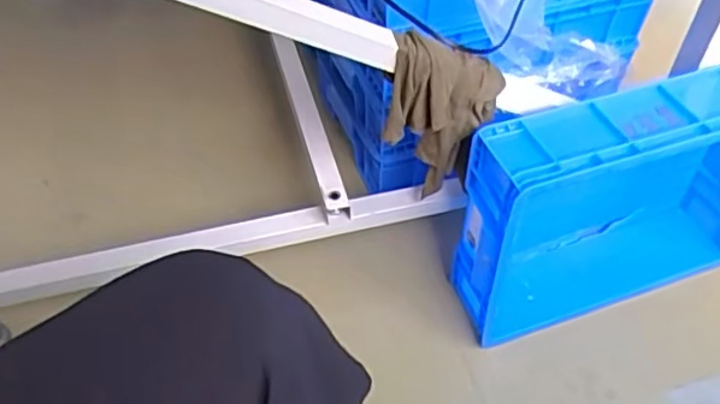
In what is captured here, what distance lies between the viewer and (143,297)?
1.384 ft

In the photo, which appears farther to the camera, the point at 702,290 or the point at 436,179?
the point at 702,290

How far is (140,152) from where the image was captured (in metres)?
1.326

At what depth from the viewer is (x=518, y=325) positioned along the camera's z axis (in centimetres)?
92.5

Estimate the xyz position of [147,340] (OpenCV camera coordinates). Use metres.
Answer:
(-0.124, 0.081, 0.412)

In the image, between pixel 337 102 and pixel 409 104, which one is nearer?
pixel 409 104

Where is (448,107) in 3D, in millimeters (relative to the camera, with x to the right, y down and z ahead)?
(95, -102, 750)

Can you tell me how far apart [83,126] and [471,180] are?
0.862 meters

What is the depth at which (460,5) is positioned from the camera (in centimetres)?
80.1

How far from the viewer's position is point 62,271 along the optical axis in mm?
830

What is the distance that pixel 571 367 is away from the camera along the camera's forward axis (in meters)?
0.889

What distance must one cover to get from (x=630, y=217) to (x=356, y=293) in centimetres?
40.3

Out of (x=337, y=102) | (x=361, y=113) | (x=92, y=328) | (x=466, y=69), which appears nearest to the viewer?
(x=92, y=328)

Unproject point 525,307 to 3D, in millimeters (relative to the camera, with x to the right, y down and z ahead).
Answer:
(216, 137, 932)

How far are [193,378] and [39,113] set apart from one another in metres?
1.131

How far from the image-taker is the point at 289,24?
0.642 m

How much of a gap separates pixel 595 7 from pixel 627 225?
12.55 inches

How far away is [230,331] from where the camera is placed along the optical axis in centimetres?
41.5

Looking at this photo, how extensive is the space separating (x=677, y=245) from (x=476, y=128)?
1.381 ft

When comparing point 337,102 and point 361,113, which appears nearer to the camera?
point 361,113

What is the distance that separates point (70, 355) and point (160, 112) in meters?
0.916

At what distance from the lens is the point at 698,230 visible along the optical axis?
1.007m

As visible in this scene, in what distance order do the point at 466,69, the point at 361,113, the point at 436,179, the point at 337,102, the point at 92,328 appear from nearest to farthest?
the point at 92,328 → the point at 466,69 → the point at 436,179 → the point at 361,113 → the point at 337,102
